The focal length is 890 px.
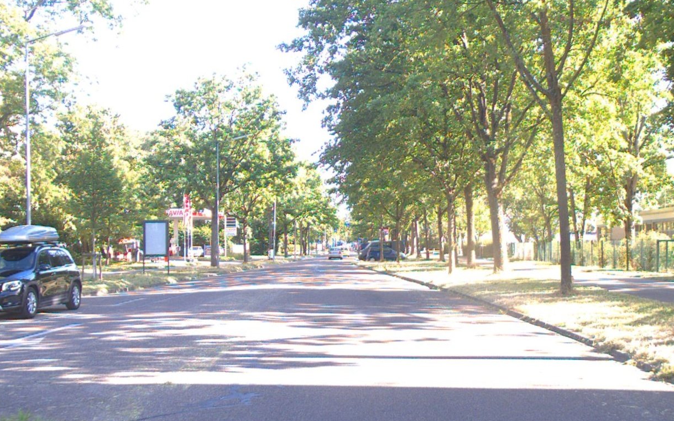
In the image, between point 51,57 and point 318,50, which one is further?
point 51,57

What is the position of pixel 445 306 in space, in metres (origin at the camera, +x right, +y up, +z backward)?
(2.77, -2.34, -22.58)

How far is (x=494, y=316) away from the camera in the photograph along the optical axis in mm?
19430

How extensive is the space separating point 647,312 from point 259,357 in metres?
9.02

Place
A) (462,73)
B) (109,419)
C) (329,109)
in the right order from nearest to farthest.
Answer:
(109,419) < (462,73) < (329,109)

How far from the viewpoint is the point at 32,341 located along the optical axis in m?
15.0

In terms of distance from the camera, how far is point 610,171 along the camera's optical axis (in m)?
48.0

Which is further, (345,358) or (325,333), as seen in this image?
(325,333)

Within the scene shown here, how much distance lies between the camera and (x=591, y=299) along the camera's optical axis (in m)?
21.2

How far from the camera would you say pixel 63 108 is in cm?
4333

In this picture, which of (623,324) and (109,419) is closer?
(109,419)

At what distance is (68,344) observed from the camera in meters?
14.2

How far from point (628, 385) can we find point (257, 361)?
4.87 m

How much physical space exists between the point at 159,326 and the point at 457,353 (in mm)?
6835

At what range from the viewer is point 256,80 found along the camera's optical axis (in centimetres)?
6420

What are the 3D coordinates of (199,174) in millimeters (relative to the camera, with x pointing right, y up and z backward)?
(-9557, 2376, -62769)

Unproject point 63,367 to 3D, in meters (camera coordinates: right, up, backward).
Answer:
(-3.43, -1.88, -11.33)

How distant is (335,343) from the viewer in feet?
46.1

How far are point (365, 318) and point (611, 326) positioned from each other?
5.80m

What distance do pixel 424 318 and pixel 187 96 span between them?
157 feet

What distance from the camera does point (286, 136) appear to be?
66938 mm

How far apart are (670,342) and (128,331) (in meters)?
9.38

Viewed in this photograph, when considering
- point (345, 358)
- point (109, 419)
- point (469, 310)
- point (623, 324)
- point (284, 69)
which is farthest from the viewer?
point (284, 69)
